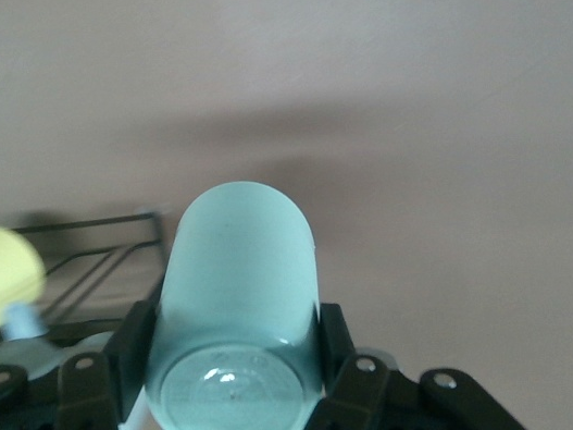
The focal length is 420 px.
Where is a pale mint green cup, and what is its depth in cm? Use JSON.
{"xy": [235, 365], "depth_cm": 12.5}
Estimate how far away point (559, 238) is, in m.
0.38
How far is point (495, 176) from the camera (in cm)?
36.9
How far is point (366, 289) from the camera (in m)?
0.40
